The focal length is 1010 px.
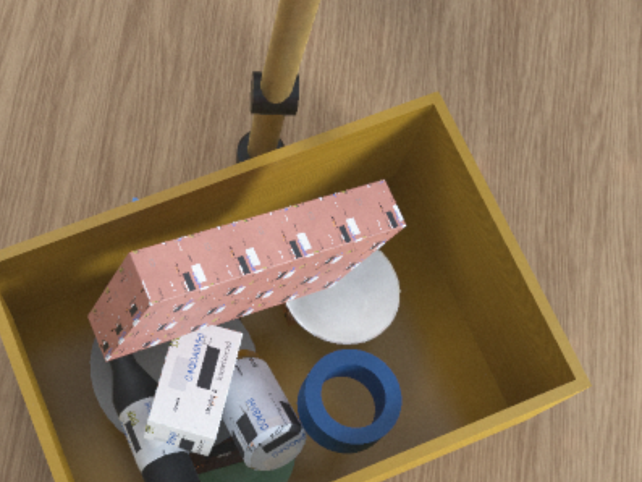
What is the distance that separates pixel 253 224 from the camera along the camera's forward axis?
101.7 cm

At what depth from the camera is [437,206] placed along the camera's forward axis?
137.9 cm

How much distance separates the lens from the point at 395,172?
4.822 ft

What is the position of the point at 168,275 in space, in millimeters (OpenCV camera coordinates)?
(-144, 33, 956)

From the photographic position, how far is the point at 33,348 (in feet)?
4.319

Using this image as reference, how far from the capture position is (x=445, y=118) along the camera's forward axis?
127.9 centimetres

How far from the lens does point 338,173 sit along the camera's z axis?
4.492ft

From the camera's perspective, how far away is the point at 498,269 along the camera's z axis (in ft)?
4.178

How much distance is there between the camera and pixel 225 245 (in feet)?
3.263

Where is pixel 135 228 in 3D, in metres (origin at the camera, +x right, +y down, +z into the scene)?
(-0.226, -0.015, 1.224)

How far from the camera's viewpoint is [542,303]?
1213mm

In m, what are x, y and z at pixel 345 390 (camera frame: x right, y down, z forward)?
(0.033, 0.201, 1.363)
